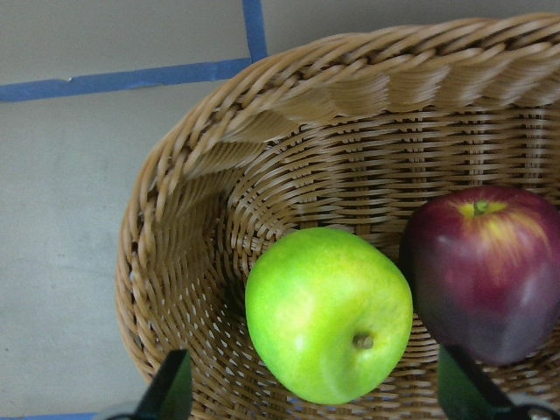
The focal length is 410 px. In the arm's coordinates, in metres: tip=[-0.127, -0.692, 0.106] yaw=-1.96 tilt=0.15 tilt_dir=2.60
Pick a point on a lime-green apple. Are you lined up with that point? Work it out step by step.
Lime-green apple: pixel (302, 275)
Going straight down, the gripper lands at: (303, 260)
Gap right in the image ≈ -0.003 m
Gap up in the image ≈ 0.019 m, after correcting for the viewing angle (in raw pixels, the point is below the landing spot)
Image right, in the arm's axes = (cos(yaw), sin(yaw)) = (cos(-1.96), sin(-1.96)) = (-0.379, -0.925)
Image up, in the arm's axes = (-sin(yaw), cos(yaw)) = (0.925, -0.379)
Move = gap right × image right + gap up × image up = -0.003 × (-0.379, -0.925) + 0.019 × (0.925, -0.379) = (0.019, -0.004) m
Goal = tip + move = (-0.127, -0.692) + (0.019, -0.004) = (-0.108, -0.696) m
Length of the move = √(0.019² + (-0.004)²) = 0.019 m
Lined up (within 0.02 m)? 0.019 < 0.02, so yes
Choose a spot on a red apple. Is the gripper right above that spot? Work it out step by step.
Red apple: pixel (481, 245)
Going straight down, the gripper lands at: (303, 260)
Gap right in the image ≈ 0.080 m
Gap up in the image ≈ 0.033 m
Image right, in the arm's axes = (cos(yaw), sin(yaw)) = (cos(-1.96), sin(-1.96)) = (-0.379, -0.925)
Image up, in the arm's axes = (-sin(yaw), cos(yaw)) = (0.925, -0.379)
Move = gap right × image right + gap up × image up = 0.080 × (-0.379, -0.925) + 0.033 × (0.925, -0.379) = (0.000, -0.087) m
Goal = tip + move = (-0.127, -0.692) + (0.000, -0.087) = (-0.127, -0.779) m
Length of the move = √(0.000² + (-0.087)²) = 0.087 m
Lined up (within 0.02 m)? 0.087 ≥ 0.02, so no
